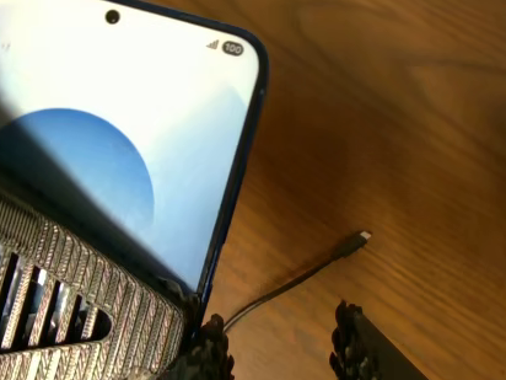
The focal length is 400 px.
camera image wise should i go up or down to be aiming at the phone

up

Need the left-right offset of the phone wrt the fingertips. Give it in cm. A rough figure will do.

left: 4

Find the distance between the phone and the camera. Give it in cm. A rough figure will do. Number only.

9

